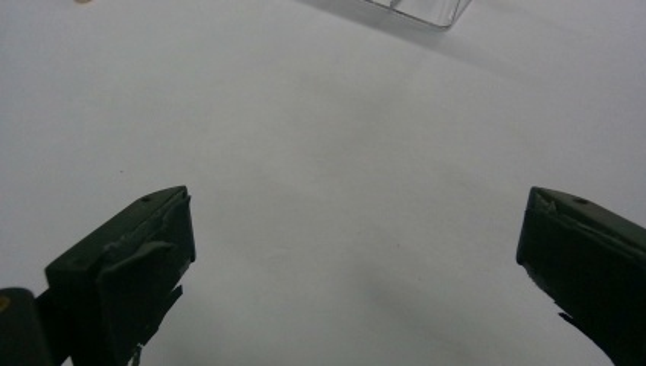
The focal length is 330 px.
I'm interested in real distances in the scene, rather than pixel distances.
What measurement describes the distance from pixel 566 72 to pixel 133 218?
242 mm

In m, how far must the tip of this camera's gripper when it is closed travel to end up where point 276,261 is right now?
0.06

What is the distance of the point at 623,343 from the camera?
2.47 inches

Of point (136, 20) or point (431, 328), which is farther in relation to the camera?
point (136, 20)

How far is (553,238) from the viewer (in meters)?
0.07

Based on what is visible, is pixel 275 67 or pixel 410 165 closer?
pixel 410 165

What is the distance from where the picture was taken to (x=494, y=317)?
5.63 inches

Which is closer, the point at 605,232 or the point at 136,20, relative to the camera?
the point at 605,232

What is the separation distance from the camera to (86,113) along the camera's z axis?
207mm

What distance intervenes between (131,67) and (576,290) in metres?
0.26

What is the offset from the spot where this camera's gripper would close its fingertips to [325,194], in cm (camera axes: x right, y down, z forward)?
(-0.7, 0.0, 6.1)

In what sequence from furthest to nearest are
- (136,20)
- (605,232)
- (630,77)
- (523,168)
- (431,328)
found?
(136,20)
(630,77)
(523,168)
(431,328)
(605,232)

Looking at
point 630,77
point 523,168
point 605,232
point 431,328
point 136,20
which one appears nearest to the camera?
point 605,232

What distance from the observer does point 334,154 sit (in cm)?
18.4

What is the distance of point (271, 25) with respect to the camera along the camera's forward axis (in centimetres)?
23.4

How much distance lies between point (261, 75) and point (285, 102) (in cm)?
2.9

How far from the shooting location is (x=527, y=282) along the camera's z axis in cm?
14.9

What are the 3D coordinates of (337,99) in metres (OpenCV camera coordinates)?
(0.009, -0.050, 0.201)

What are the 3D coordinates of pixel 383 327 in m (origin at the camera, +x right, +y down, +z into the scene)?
(0.026, 0.063, 0.144)

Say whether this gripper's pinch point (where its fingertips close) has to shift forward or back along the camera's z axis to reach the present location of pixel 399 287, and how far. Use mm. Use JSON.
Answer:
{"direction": "forward", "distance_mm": 38}

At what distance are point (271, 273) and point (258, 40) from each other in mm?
159

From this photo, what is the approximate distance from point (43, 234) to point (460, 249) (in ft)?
0.70

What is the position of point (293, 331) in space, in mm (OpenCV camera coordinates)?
(-13, 65, 145)

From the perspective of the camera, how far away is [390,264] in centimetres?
15.5

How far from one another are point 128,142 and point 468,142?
196 millimetres

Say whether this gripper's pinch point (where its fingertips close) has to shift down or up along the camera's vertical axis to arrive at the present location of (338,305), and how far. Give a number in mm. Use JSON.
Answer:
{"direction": "down", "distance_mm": 49}

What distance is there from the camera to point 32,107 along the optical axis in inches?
8.34
